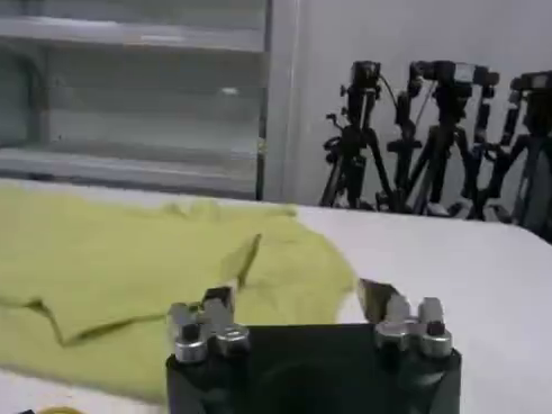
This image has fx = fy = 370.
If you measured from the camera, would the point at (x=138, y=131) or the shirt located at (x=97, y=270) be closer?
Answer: The point at (x=138, y=131) and the shirt located at (x=97, y=270) differ in depth, and the closer of them is the shirt located at (x=97, y=270).
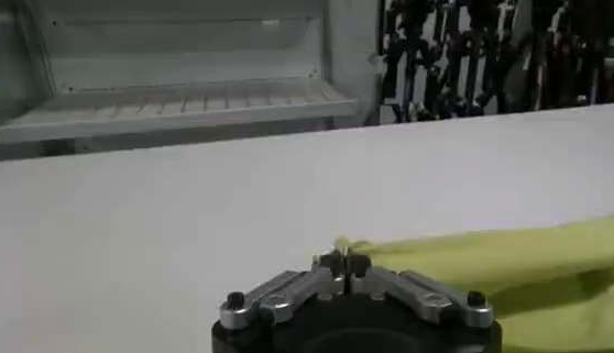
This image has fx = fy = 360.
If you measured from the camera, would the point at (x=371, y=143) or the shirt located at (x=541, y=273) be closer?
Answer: The point at (x=371, y=143) and the shirt located at (x=541, y=273) differ in depth, and the closer of them is the shirt located at (x=541, y=273).
